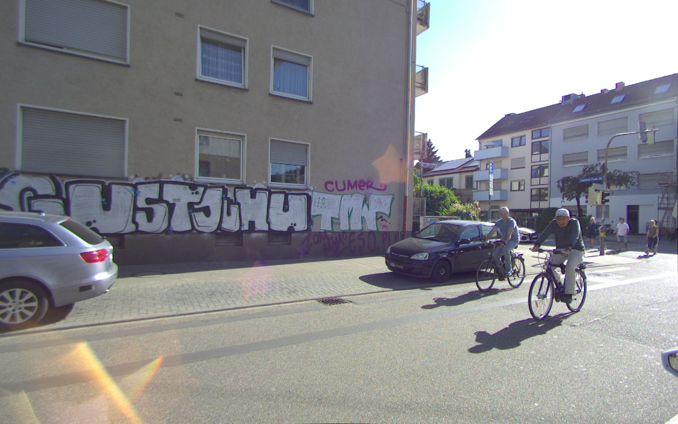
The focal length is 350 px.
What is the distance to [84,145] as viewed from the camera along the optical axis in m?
8.44

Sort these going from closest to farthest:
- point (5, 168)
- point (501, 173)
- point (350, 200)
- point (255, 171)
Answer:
point (5, 168) < point (255, 171) < point (350, 200) < point (501, 173)

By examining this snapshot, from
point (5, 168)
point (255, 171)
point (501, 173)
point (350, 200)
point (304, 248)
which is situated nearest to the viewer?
point (5, 168)

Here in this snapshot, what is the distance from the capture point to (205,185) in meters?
9.71

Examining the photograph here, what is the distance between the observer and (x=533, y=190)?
1724 inches

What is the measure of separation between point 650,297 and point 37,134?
13.5m

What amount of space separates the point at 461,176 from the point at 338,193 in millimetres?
44209

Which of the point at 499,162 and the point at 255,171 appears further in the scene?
the point at 499,162

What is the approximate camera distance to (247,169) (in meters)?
10.4

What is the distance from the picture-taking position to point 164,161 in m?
9.25

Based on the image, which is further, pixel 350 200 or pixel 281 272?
pixel 350 200

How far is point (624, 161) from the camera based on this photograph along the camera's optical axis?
113 ft

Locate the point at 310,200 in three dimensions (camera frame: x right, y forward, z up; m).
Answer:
(-1.02, 11.44, 0.44)

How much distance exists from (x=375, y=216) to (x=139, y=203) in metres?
7.54

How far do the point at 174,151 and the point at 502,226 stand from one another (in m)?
8.48

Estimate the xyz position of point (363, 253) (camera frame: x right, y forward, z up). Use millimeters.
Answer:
(809, 12592, -1337)

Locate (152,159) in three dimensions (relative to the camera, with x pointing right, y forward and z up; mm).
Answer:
(-4934, 9085, 1390)

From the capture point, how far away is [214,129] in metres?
9.85

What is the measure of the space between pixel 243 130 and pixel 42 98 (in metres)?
4.56

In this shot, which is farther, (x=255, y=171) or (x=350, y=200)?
(x=350, y=200)

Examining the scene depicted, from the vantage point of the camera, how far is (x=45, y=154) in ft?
26.5

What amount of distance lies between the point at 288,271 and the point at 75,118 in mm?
6208

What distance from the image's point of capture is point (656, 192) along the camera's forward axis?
32332 millimetres
